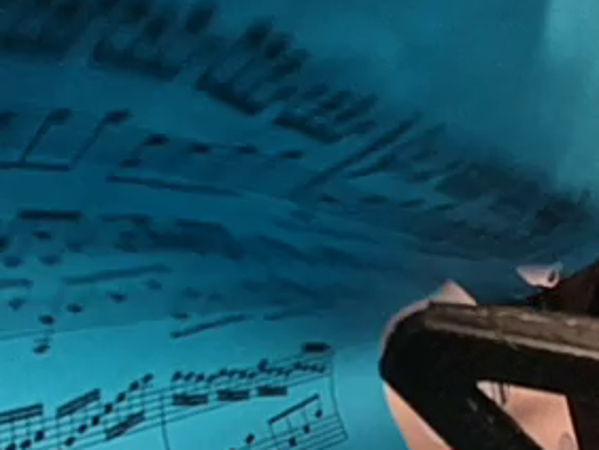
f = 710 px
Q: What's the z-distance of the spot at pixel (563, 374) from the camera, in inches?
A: 4.1 inches or so.
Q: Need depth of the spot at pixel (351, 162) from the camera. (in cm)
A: Roughly 10.6 centimeters.
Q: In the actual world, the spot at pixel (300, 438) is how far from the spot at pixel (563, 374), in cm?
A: 6.7 centimeters
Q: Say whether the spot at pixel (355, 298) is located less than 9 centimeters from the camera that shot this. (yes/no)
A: No
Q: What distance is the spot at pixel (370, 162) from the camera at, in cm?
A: It's about 10.6 centimeters away.
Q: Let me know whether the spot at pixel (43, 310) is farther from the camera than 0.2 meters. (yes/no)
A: No
